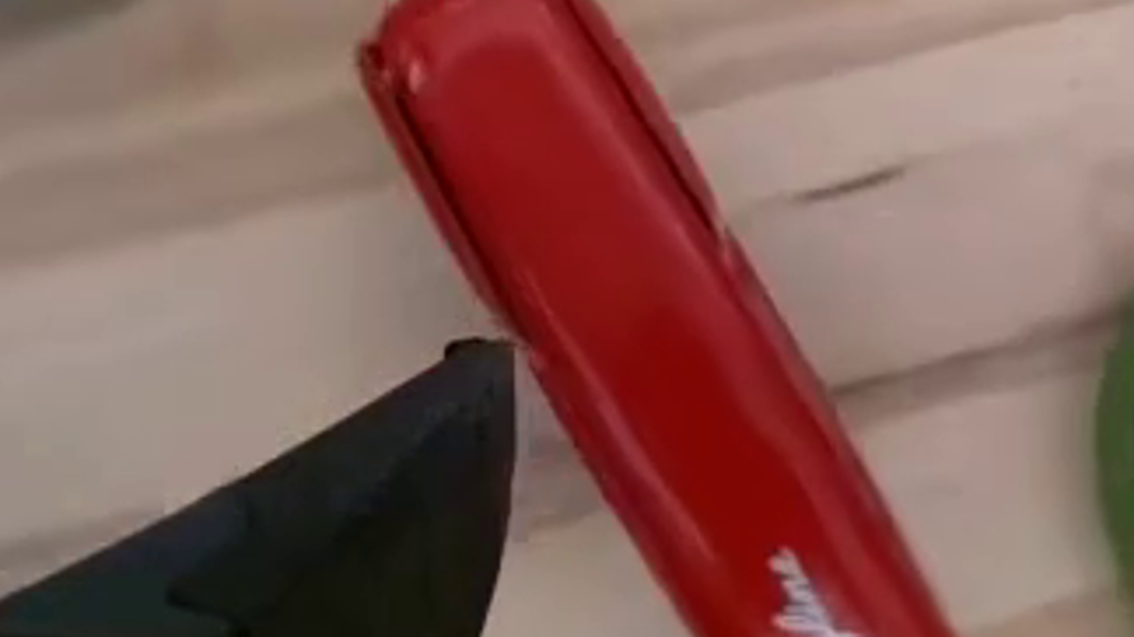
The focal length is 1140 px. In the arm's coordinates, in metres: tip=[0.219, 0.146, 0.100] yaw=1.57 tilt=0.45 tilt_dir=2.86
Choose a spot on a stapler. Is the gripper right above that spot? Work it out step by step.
Stapler: pixel (659, 404)
Where the gripper would land: (751, 366)
Error right in the picture ≈ -0.014 m
Error up in the picture ≈ -0.005 m
Picture right, in the arm's axes = (cos(yaw), sin(yaw)) = (cos(1.57), sin(1.57)) = (0.001, 1.000)
Picture up, in the arm's axes = (-sin(yaw), cos(yaw)) = (-1.000, 0.001)
Move = error right × picture right + error up × picture up = -0.014 × (0.001, 1.000) + (-0.005) × (-1.000, 0.001) = (0.005, -0.014) m
New position = tip + move = (0.219, 0.146) + (0.005, -0.014) = (0.224, 0.132) m
Distance to move = √(0.005² + (-0.014)²) = 0.015 m
Lined up (within 0.02 m)? 0.015 < 0.02, so yes
